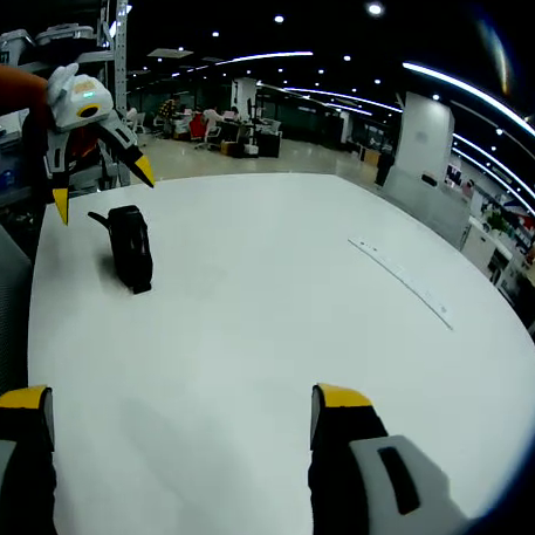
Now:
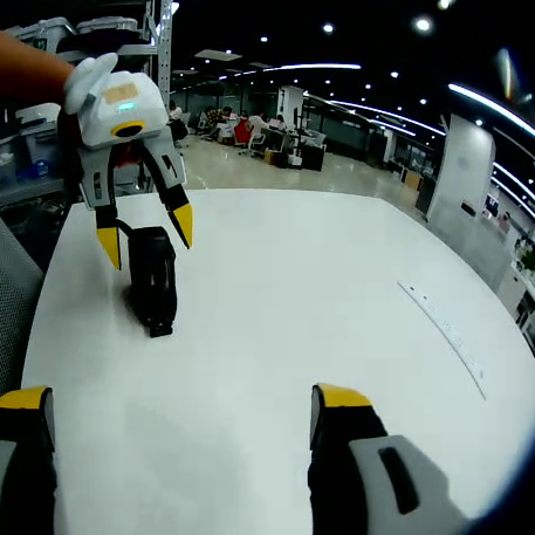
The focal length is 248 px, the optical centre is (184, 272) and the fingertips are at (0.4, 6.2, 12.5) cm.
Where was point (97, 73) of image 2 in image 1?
[67, 75]
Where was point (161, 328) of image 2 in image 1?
[141, 286]
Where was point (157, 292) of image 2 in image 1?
[136, 256]
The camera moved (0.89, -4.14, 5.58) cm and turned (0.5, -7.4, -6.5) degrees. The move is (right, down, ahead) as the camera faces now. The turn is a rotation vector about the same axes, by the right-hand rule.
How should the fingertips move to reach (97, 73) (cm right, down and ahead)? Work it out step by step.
In image 1: (67, 75)
Lens distortion: too large to triangulate
Estimated depth ≈ 14.2 cm
Right of the camera ≈ -7.0 cm
Down from the camera ≈ -16.1 cm
From the fingertips = (right, down, depth) − fingertips = (-7.0, -16.1, 14.2) − (0.4, 6.2, 12.5) = (-7.4, -22.3, 1.7) cm
If I closed now, would that point be between the fingertips? no
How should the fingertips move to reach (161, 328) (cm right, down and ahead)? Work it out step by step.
In image 1: (141, 286)
Lens distortion: small
Without the rotation = (141, 286) rotated by (-0.5, 7.4, 6.5) degrees = (172, 285)
Disparity in y = 285 − 328 = -43 px
Pixels from centre = 285 − 272 = 13 px
Depth = (focal length × move down − pixels from centre × move ahead) ÷ disparity = (248 × (-4.14) − 13 × 5.58) ÷ (-43) = (-1026.72 − 72.54) ÷ (-43) = -1099.26 ÷ (-43) = 25.6 cm
Right of the camera = (x − centre x) × depth ÷ focal length = (161 − 184) × 25.6 ÷ 248 = -2.4 cm
Down from the camera = (y − centre y) × depth ÷ focal length = (328 − 272) × 25.6 ÷ 248 = 5.8 cm
From the fingertips = (right, down, depth) − fingertips = (-2.4, 5.8, 25.6) − (0.4, 6.2, 12.5) = (-2.8, -0.4, 13.1) cm
If I closed now, would that point be between the fingertips? no
